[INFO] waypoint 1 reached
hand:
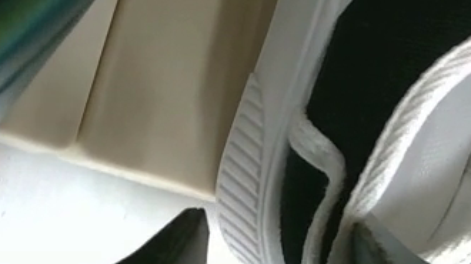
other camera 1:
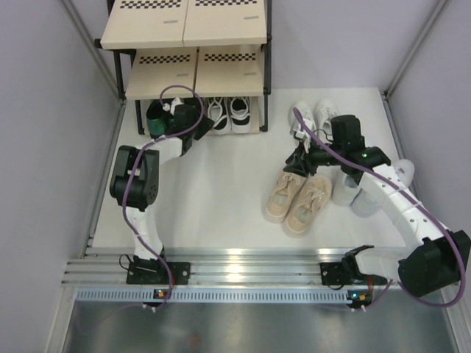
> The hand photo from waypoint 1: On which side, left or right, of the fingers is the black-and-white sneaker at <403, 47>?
right
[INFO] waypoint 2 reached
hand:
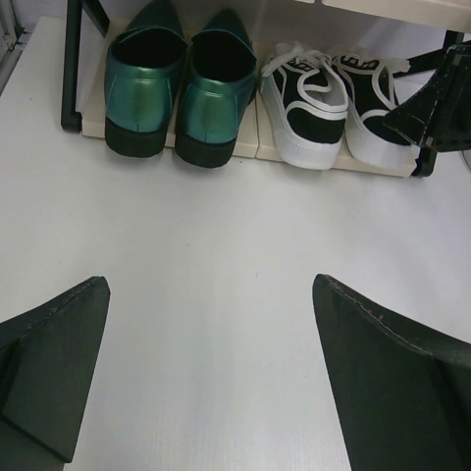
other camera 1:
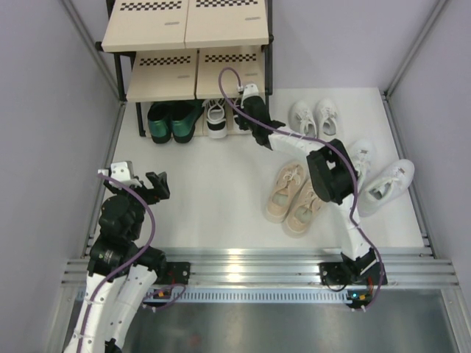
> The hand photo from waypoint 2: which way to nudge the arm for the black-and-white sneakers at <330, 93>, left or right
right
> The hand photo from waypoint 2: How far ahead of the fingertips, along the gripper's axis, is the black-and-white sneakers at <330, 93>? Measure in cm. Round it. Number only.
36
